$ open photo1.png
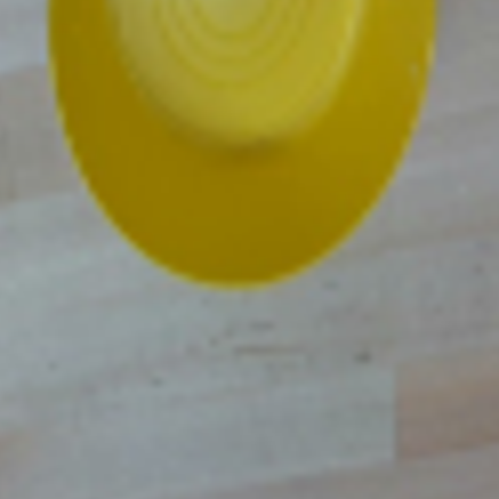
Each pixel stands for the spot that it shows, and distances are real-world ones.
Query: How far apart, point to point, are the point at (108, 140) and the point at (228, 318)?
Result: About 3 inches apart.
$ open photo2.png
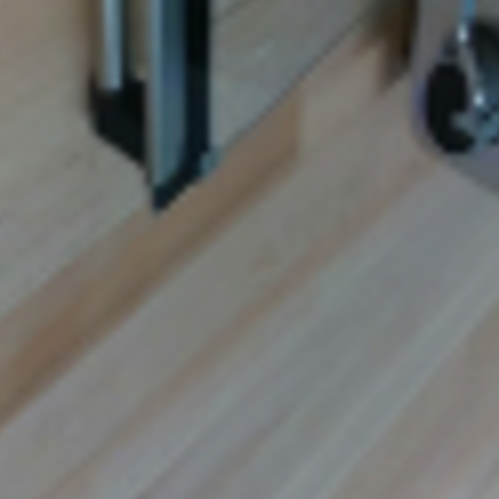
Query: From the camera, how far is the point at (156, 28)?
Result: Maybe 13 inches.
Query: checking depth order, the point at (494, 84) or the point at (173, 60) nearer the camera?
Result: the point at (173, 60)
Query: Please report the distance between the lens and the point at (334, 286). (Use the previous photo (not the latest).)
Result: Roughly 15 inches from the viewpoint.
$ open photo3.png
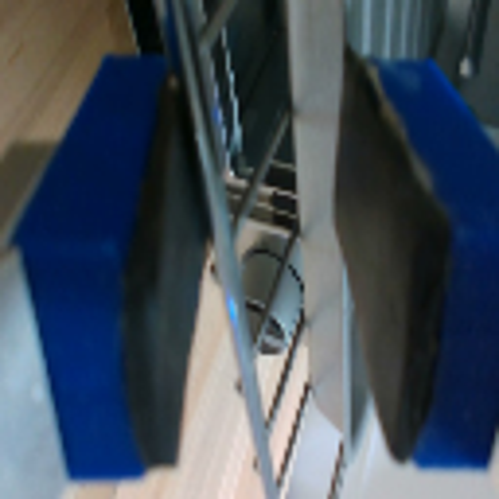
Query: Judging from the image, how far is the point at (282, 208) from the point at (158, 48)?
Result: Just about 3 inches.
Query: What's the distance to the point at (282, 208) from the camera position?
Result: It's roughly 9 inches from the lens.
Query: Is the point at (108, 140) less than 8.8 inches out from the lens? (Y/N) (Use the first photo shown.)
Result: N
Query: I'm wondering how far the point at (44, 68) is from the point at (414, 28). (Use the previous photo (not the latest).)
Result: I get 9 inches.
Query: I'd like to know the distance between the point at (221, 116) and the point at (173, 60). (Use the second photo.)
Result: The distance is about 3 inches.
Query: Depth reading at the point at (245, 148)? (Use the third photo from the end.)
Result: 14 inches or so.
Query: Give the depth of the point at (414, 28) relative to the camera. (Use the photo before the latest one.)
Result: Close to 20 inches.
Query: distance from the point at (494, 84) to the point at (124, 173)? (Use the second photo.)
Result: Roughly 7 inches.
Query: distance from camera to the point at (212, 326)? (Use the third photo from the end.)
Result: Depth: 15 inches.
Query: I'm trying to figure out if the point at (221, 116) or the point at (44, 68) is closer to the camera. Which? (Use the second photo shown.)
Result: The point at (44, 68) is in front.
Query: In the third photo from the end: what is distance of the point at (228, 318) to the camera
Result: I'd say 15 inches.
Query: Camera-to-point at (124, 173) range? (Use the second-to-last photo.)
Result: Depth: 15 inches.
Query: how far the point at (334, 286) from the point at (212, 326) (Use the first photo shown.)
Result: ~2 inches
